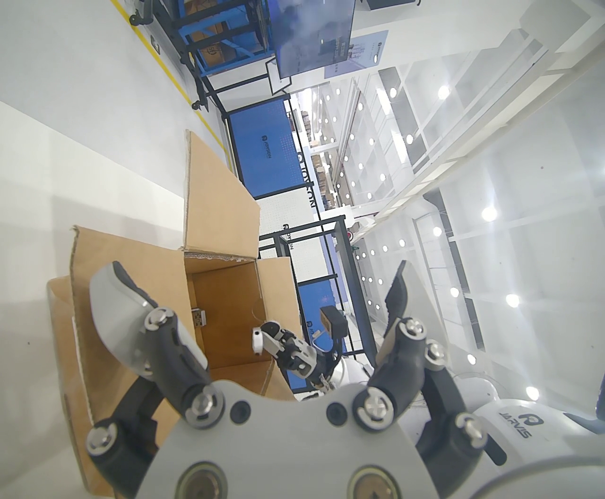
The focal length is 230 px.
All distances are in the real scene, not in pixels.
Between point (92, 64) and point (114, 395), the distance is 170.3 cm.
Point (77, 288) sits 9.0 cm from the camera.
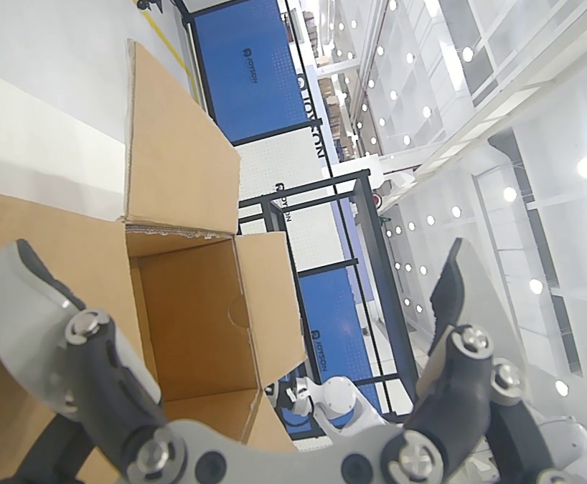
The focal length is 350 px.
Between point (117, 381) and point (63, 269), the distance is 7.2 cm.
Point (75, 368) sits 7.4 cm from the camera.
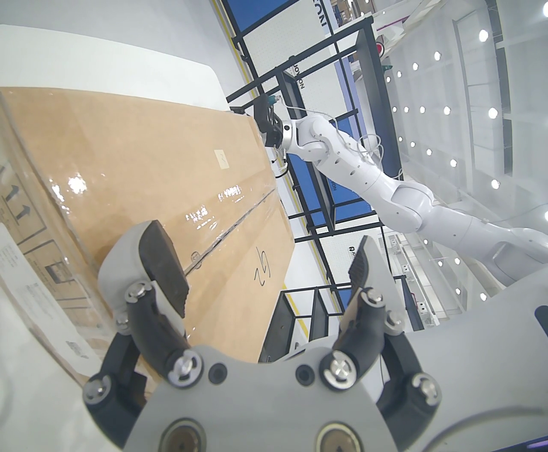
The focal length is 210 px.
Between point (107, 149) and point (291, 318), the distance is 205.8 cm.
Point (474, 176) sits 360.8 cm from the camera.
